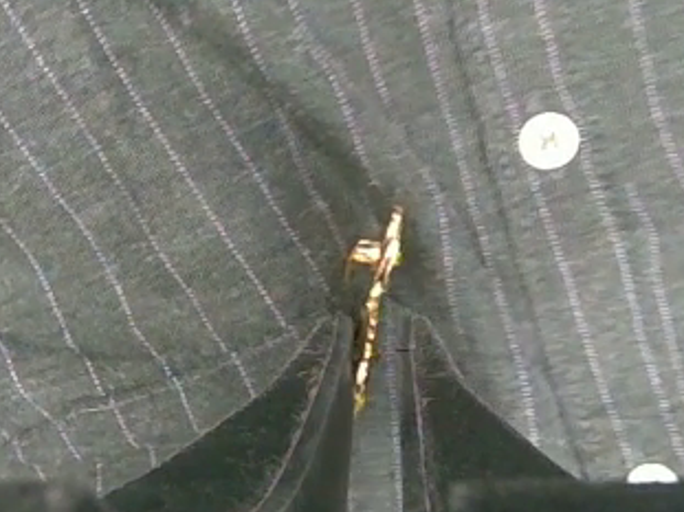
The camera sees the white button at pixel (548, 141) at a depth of 0.182 metres.
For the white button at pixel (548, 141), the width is 0.013 metres.
